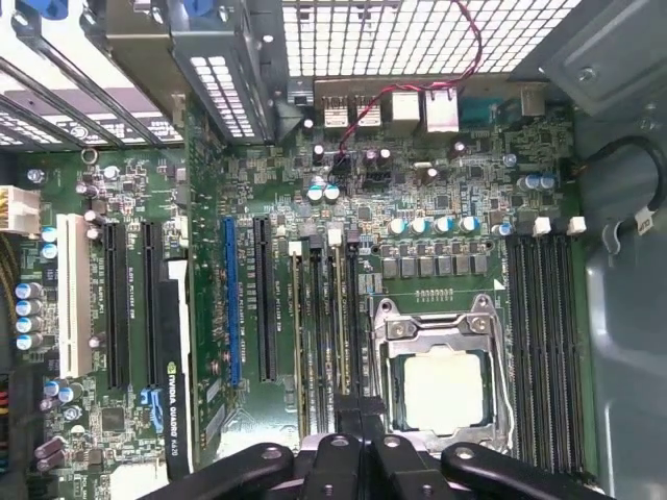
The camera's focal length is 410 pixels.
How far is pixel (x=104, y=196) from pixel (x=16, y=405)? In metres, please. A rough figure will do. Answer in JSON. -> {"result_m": 0.12}
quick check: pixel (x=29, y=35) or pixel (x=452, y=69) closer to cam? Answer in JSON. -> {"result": "pixel (x=29, y=35)"}
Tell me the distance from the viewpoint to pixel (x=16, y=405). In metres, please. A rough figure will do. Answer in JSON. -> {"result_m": 0.20}
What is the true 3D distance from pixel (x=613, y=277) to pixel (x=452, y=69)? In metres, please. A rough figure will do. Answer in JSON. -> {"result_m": 0.14}
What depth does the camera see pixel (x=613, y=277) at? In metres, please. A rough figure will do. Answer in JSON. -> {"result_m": 0.23}
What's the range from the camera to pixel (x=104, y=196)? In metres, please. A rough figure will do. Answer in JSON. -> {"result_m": 0.23}
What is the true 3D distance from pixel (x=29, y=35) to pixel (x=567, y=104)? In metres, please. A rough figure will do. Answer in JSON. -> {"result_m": 0.26}
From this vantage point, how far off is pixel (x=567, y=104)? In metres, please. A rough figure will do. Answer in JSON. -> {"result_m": 0.24}
